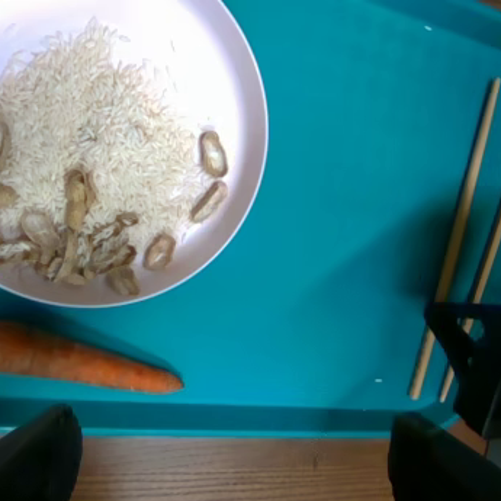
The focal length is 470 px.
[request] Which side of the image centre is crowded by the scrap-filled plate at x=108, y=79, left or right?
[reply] Left
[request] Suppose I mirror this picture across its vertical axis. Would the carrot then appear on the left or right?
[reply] Right
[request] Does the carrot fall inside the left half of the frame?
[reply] Yes
